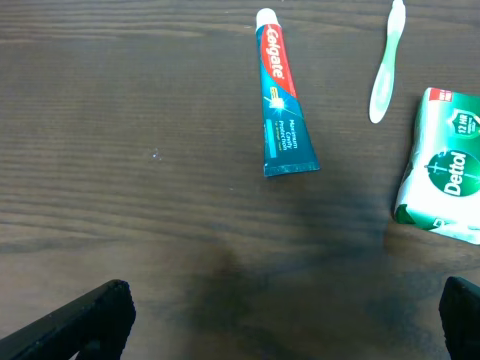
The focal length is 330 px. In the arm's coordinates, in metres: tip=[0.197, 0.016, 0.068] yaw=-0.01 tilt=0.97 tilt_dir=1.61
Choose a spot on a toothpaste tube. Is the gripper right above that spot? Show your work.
Toothpaste tube: at (290, 156)
Spot straight below the gripper: (286, 324)
Gap right in the image ~ 0.002 m
Gap up in the image ~ 0.095 m
Image right, in the arm's axes = (cos(yaw), sin(yaw)) = (cos(-0.01), sin(-0.01)) = (1.000, -0.010)
Image up, in the arm's axes = (-sin(yaw), cos(yaw)) = (0.010, 1.000)
Move = gap right * image right + gap up * image up = 0.002 * (1.000, -0.010) + 0.095 * (0.010, 1.000) = (0.003, 0.095) m
Target = tip + move = (0.197, 0.016) + (0.003, 0.095) = (0.200, 0.111) m
Length of the move = sqrt(0.003**2 + 0.095**2) = 0.095 m
Lined up (within 0.02 m)? 0.095 >= 0.02, so no
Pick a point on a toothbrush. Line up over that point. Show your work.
Toothbrush: at (383, 84)
Spot straight below the gripper: (286, 324)
Gap right in the image ~ 0.068 m
Gap up in the image ~ 0.154 m
Image right, in the arm's axes = (cos(yaw), sin(yaw)) = (cos(-0.01), sin(-0.01)) = (1.000, -0.010)
Image up, in the arm's axes = (-sin(yaw), cos(yaw)) = (0.010, 1.000)
Move = gap right * image right + gap up * image up = 0.068 * (1.000, -0.010) + 0.154 * (0.010, 1.000) = (0.070, 0.153) m
Target = tip + move = (0.197, 0.016) + (0.070, 0.153) = (0.267, 0.169) m
Length of the move = sqrt(0.070**2 + 0.153**2) = 0.168 m
Lined up already (within 0.02 m)? 0.168 >= 0.02, so no
